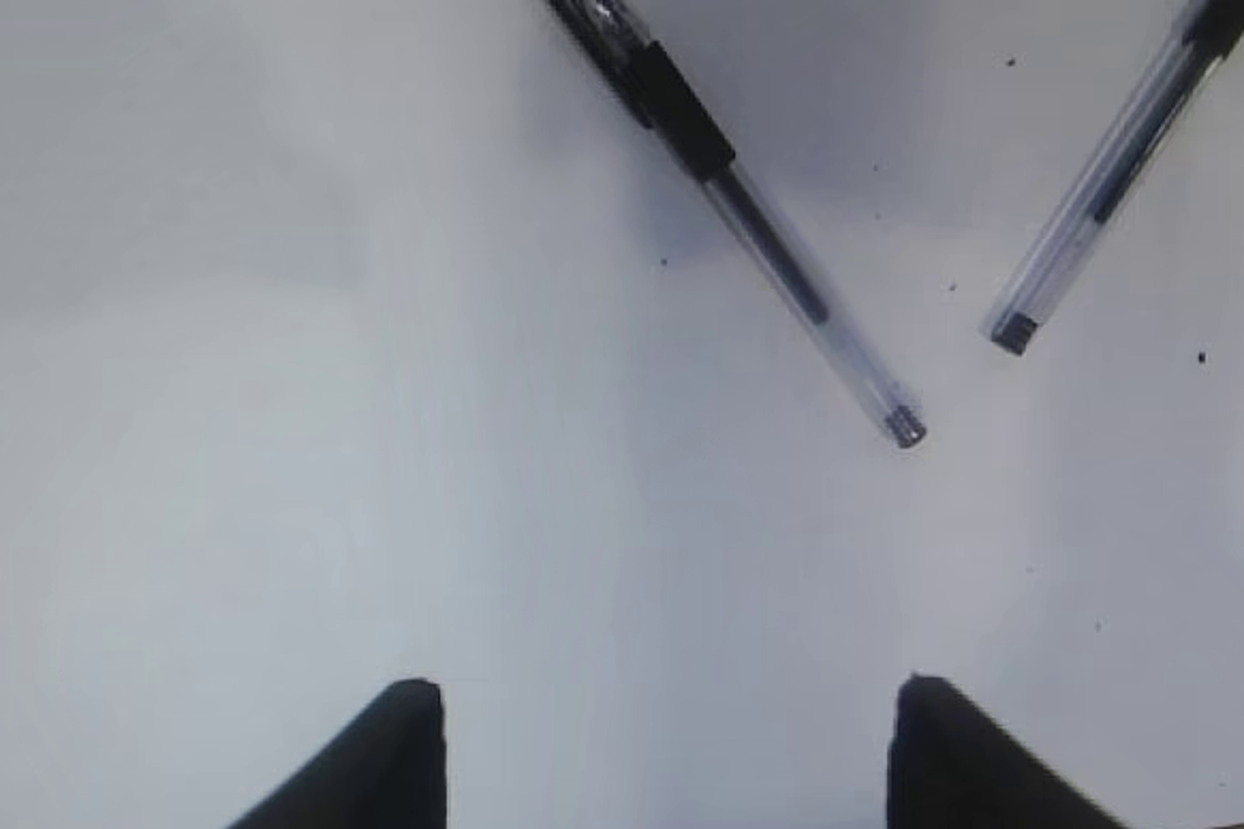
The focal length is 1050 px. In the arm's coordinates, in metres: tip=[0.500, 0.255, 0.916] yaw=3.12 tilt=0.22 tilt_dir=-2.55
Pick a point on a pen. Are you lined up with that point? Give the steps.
Pen: pixel (614, 37)
Where the gripper would land: (559, 470)
Offset right in the picture: about 0.013 m
Offset up in the picture: about 0.097 m
Picture right, in the arm's axes = (cos(yaw), sin(yaw)) = (cos(3.12), sin(3.12)) = (-1.000, 0.022)
Picture up, in the arm's axes = (-sin(yaw), cos(yaw)) = (-0.022, -1.000)
Move = offset right * picture right + offset up * picture up = 0.013 * (-1.000, 0.022) + 0.097 * (-0.022, -1.000) = (-0.015, -0.097) m
New position = tip + move = (0.500, 0.255) + (-0.015, -0.097) = (0.485, 0.158) m
Length of the move = sqrt((-0.015)^2 + (-0.097)^2) = 0.098 m
Lined up (within 0.02 m)? 0.098 >= 0.02, so no
